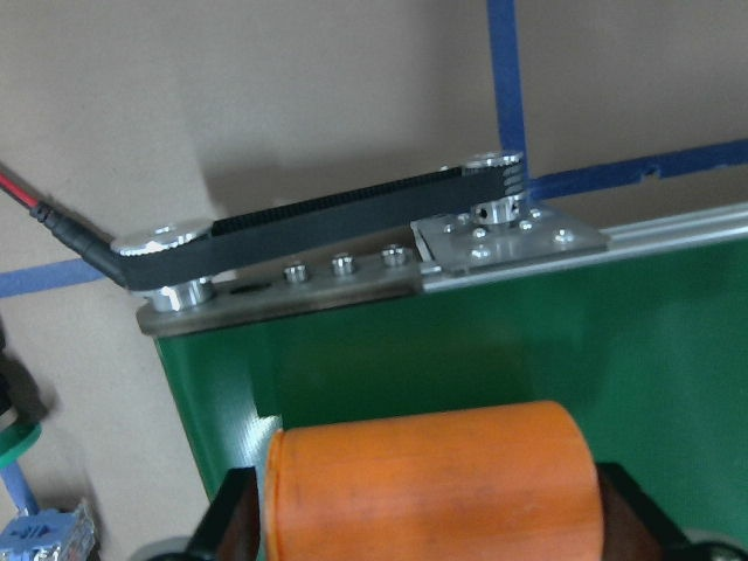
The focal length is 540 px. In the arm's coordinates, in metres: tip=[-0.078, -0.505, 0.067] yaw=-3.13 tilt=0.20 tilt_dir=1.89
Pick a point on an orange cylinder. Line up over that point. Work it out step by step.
Orange cylinder: at (492, 484)
Spot straight below the gripper: (419, 477)
Offset right in the picture ≈ 0.015 m
Offset up in the picture ≈ 0.014 m
Picture right, in the arm's axes = (cos(yaw), sin(yaw)) = (cos(-3.13), sin(-3.13)) = (-1.000, -0.012)
Picture up, in the arm's axes = (-sin(yaw), cos(yaw)) = (0.012, -1.000)
Move = offset right × picture right + offset up × picture up = 0.015 × (-1.000, -0.012) + 0.014 × (0.012, -1.000) = (-0.015, -0.014) m
Goal = tip + move = (-0.078, -0.505) + (-0.015, -0.014) = (-0.093, -0.519) m
Distance to move = √((-0.015)² + (-0.014)²) = 0.021 m
Lined up before the move (within 0.02 m)? 0.021 ≥ 0.02, so no
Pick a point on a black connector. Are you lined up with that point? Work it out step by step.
Black connector: at (68, 230)
Spot straight below the gripper: (419, 477)
Offset right in the picture ≈ -0.122 m
Offset up in the picture ≈ 0.064 m
Picture right, in the arm's axes = (cos(yaw), sin(yaw)) = (cos(-3.13), sin(-3.13)) = (-1.000, -0.012)
Picture up, in the arm's axes = (-sin(yaw), cos(yaw)) = (0.012, -1.000)
Move = offset right × picture right + offset up × picture up = -0.122 × (-1.000, -0.012) + 0.064 × (0.012, -1.000) = (0.123, -0.063) m
Goal = tip + move = (-0.078, -0.505) + (0.123, -0.063) = (0.045, -0.568) m
Distance to move = √(0.123² + (-0.063)²) = 0.138 m
Lined up (within 0.02 m)? 0.138 ≥ 0.02, so no
